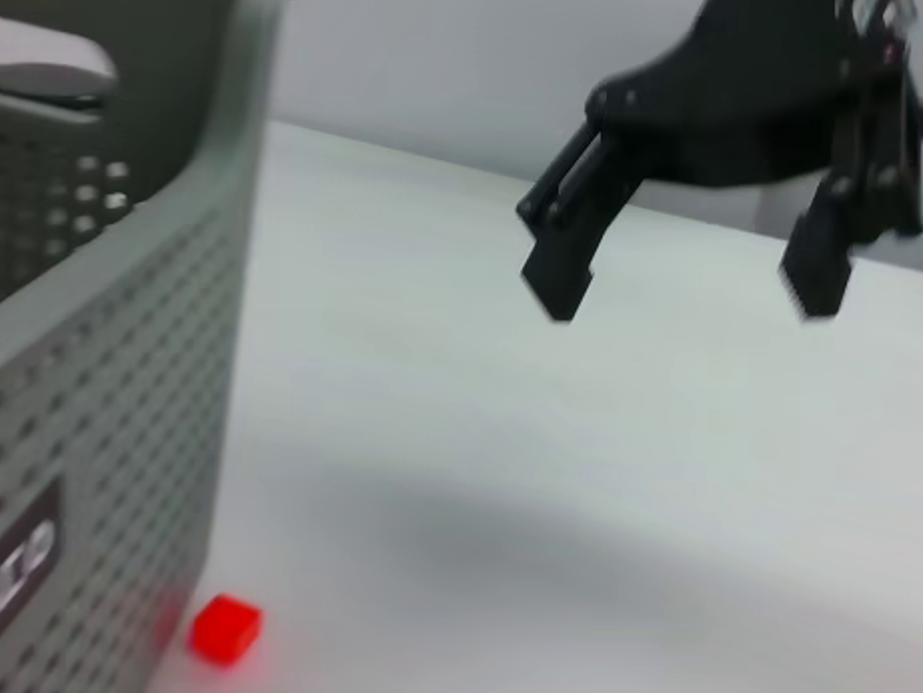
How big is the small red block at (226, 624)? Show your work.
Real size ≈ 1.8 cm
Opposite edges: (209, 660), (238, 601)
Apparent size = √((238 − 209)² + (660 − 601)²) = 66 px
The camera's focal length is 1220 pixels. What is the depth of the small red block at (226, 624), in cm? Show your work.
Distance = focal length × real size / apparent size = 1220 × 1.8 / 66 = 33.3 cm
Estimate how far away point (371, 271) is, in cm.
64.0
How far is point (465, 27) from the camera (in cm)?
81.5
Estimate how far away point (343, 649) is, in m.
0.374
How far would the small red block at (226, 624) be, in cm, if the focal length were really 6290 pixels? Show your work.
Distance = focal length × real size / apparent size = 6290 × 1.8 / 66 = 171.5 cm
